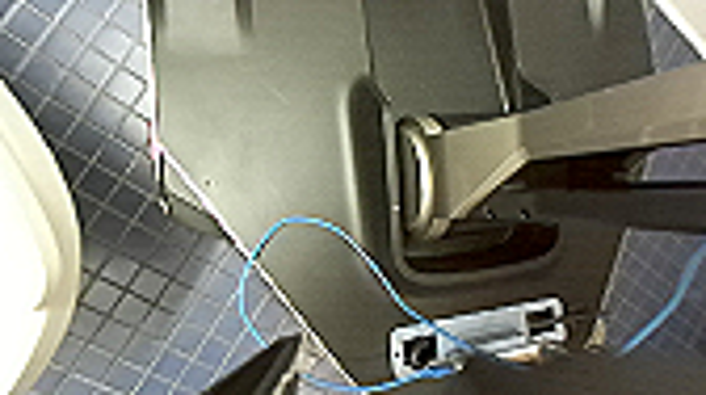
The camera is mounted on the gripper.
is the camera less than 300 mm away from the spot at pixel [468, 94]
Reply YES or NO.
NO
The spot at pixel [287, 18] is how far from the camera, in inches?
15.5
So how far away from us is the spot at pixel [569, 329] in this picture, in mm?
453
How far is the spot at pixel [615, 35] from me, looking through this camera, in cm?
49.9
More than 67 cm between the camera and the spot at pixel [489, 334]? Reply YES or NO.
NO
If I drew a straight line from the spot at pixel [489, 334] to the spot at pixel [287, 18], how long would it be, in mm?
408
